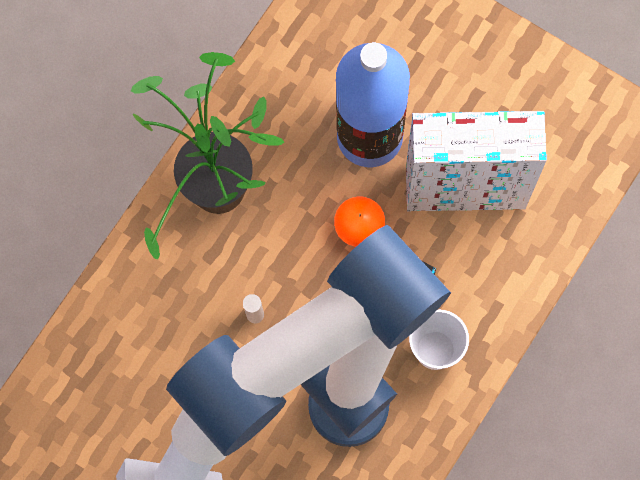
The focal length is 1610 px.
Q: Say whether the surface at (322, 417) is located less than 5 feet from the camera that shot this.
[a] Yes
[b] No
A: b
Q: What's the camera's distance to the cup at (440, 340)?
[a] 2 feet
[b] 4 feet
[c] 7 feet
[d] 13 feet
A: c
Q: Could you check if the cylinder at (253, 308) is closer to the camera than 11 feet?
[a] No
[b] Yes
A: b
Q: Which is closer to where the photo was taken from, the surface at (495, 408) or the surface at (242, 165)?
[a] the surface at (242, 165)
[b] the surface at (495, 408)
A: a
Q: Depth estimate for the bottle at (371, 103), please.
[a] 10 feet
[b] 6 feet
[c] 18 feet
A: b
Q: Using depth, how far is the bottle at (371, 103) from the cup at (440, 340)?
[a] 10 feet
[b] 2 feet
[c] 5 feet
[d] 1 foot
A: d
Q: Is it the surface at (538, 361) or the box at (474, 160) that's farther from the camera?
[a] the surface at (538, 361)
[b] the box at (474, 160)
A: a
